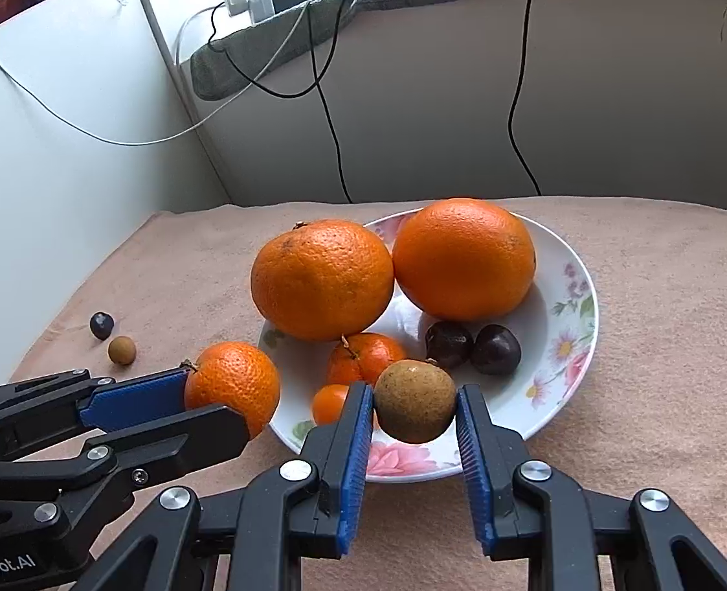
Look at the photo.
How far does the brown longan at (x=416, y=399) lie from the point of view of this shot?
Options: 4.3 in | 8.3 in
4.3 in
How far is point (x=494, y=391) from where the picture was taken?
Options: 6.7 in | 3.3 in | 13.7 in
6.7 in
Identify the one closer to the camera: point (x=355, y=297) or point (x=511, y=157).
Options: point (x=355, y=297) | point (x=511, y=157)
point (x=355, y=297)
In this picture, how far from the camera is the pink-covered table at (x=699, y=402)?
Options: 1.7 in | 2.9 in | 5.2 in | 0.9 in
5.2 in
